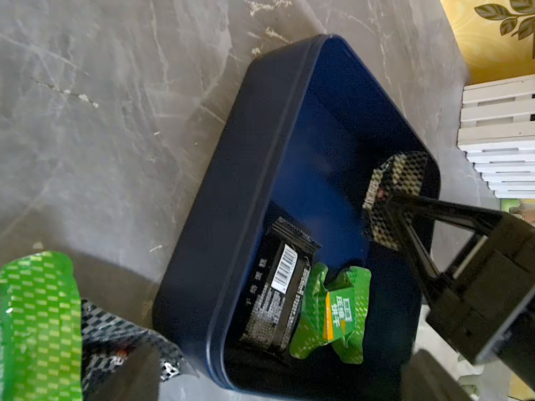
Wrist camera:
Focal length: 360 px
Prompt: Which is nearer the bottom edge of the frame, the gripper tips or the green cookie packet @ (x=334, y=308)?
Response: the gripper tips

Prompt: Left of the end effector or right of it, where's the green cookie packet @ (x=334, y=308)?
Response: right

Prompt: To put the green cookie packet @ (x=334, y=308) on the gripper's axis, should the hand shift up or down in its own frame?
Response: down

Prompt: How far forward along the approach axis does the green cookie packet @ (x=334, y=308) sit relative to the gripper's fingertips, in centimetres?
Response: 12.8 centimetres

